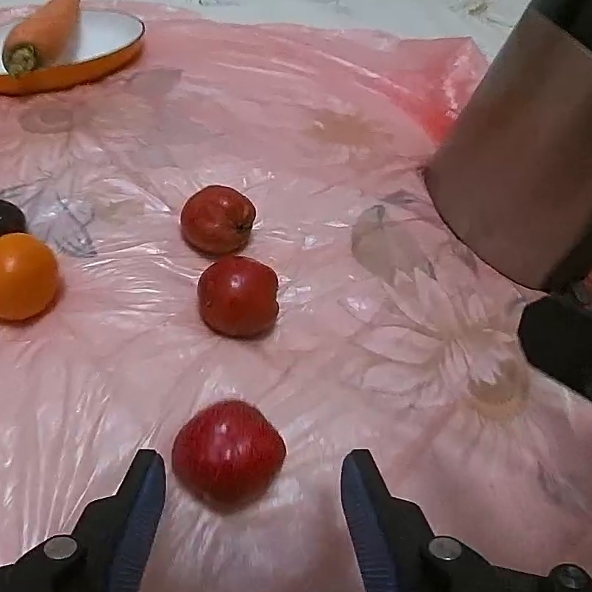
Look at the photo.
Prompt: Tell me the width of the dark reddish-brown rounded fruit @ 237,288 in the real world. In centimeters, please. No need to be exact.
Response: Maybe 3 centimeters.

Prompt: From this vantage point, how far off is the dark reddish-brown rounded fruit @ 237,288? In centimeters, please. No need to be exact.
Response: I'd say 17 centimeters.

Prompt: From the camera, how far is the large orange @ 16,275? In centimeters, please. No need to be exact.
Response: Around 16 centimeters.

